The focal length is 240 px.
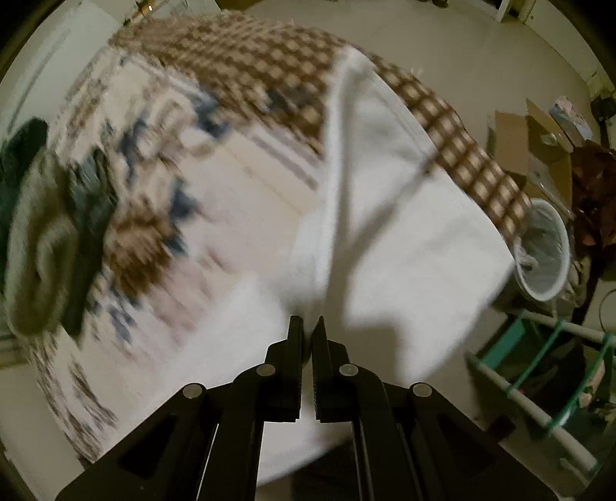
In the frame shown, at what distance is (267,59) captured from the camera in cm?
17.4

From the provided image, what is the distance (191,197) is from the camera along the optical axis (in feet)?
0.61

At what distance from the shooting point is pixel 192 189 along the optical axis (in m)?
0.19
